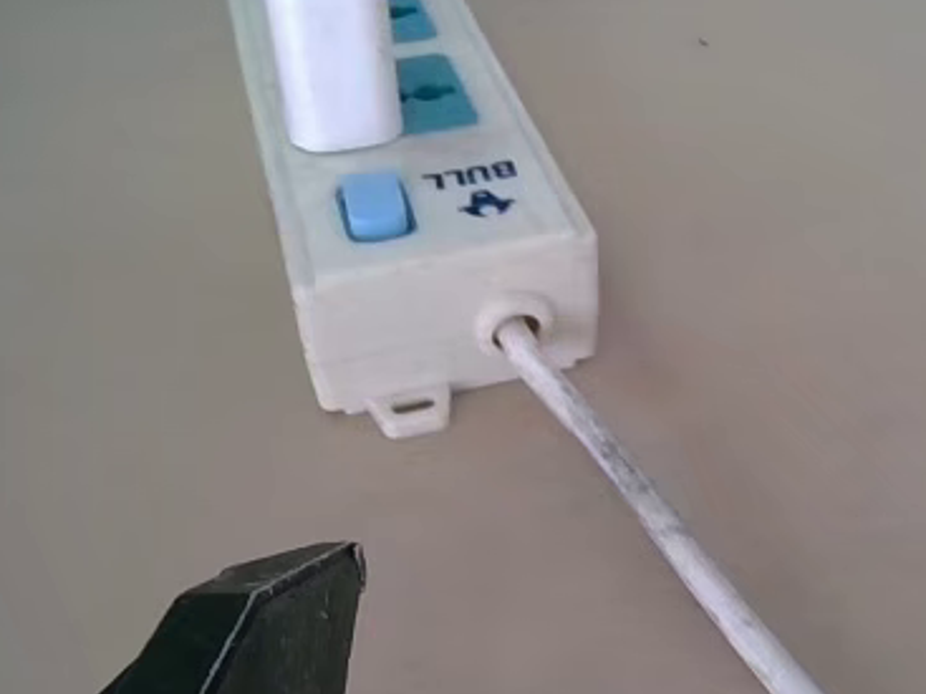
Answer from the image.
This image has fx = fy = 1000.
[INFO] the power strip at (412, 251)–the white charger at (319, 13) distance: 4.7 cm
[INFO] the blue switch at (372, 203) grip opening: 1.4 cm
